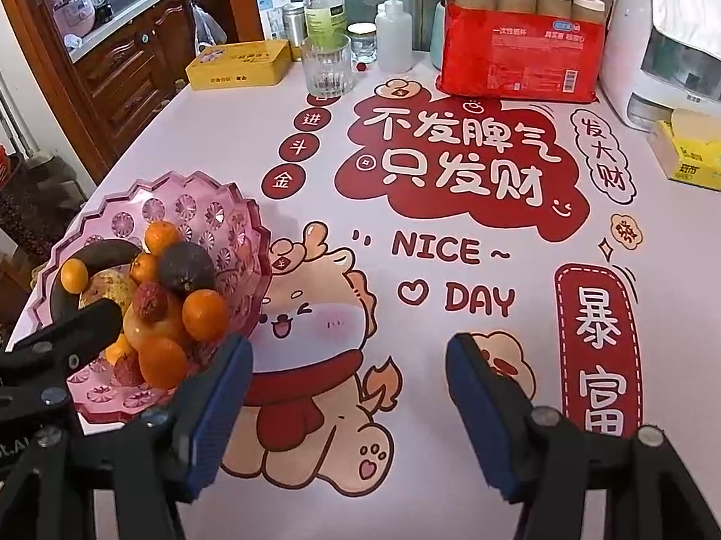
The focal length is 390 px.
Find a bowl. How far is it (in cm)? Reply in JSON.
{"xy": [212, 215], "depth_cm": 39.0}
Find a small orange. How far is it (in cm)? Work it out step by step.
Pixel: (205, 309)
Edge pixels: (205, 288), (205, 342)
Apparent size = 342 - 288 = 54 px
True size: about 4.4 cm
Distance = focal length * true size / apparent size = 390 * 4.4 / 54 = 31.8 cm
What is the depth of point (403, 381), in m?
0.314
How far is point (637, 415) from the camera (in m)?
0.259
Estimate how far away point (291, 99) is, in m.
0.600
